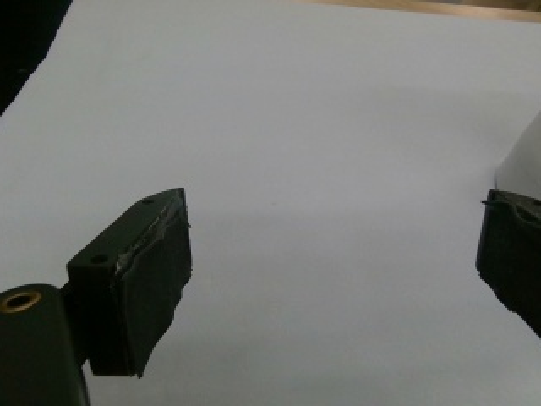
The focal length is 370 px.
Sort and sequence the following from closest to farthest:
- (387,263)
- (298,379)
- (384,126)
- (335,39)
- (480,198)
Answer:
1. (298,379)
2. (387,263)
3. (480,198)
4. (384,126)
5. (335,39)

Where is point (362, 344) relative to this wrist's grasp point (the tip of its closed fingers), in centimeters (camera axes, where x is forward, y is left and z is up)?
(2.1, -1.6, -4.5)

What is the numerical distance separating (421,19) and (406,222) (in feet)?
0.867

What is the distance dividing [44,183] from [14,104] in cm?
6.6

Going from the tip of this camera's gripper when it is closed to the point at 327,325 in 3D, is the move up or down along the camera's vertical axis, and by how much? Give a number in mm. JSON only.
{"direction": "down", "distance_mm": 39}

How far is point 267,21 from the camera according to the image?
1.003ft

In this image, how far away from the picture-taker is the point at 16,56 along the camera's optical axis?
1.207 meters

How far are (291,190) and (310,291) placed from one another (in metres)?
0.055

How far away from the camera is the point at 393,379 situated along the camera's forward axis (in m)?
0.126

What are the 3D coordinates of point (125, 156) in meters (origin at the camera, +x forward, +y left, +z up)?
(0.187, 0.071, 0.023)

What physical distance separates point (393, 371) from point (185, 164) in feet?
0.430

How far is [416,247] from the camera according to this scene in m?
0.164

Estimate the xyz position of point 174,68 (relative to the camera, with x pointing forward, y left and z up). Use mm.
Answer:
(244, 62, 88)

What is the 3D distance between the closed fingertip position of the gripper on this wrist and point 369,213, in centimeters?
7.0

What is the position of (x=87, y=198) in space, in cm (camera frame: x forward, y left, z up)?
(16.8, 8.1, 0.2)

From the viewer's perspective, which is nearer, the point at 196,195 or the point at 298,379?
the point at 298,379

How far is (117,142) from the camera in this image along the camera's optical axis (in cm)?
19.3

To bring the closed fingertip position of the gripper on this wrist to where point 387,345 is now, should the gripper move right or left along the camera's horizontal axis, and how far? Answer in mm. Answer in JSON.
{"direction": "right", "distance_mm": 26}

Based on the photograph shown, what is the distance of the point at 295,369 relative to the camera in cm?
12.7

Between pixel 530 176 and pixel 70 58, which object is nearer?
pixel 530 176

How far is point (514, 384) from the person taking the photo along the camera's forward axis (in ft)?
0.416

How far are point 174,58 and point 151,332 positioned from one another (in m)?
0.217

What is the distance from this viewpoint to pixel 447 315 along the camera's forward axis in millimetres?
143

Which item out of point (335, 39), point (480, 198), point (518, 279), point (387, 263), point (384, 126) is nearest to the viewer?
point (518, 279)

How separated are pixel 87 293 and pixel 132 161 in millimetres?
128

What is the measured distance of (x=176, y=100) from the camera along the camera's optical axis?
0.220 m

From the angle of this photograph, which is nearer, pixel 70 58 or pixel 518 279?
pixel 518 279
